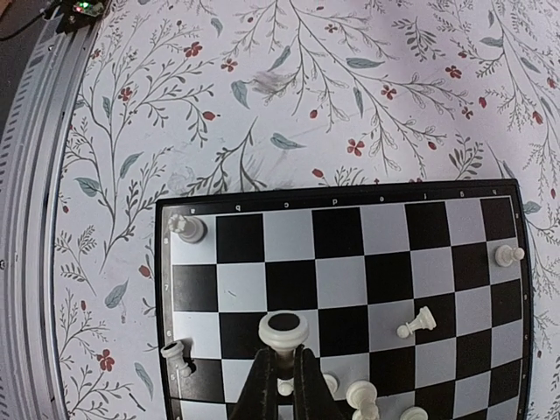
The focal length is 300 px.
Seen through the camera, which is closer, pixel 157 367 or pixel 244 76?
pixel 157 367

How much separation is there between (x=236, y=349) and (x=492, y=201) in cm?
20.8

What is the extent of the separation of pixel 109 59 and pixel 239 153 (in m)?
0.197

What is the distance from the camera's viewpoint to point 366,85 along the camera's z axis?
0.752 feet

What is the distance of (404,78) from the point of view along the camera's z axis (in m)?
0.230

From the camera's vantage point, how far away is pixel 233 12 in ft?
0.849

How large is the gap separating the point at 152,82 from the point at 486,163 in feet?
1.000

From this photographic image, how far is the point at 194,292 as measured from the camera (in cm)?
18.4

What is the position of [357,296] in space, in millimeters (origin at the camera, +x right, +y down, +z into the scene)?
(47, 55, 177)

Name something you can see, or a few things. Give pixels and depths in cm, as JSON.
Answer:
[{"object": "metal rail", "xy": [35, 201], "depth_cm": 22.5}]

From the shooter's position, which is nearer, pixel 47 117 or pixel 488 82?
pixel 488 82

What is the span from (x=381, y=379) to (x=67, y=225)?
27.6 centimetres

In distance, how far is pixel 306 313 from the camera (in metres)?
0.176

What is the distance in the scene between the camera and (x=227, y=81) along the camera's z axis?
23.7 cm

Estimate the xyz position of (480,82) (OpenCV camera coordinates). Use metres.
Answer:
(0.192, -0.121, 0.226)

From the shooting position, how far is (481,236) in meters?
0.179

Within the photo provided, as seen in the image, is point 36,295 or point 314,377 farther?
point 36,295

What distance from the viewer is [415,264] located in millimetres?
179
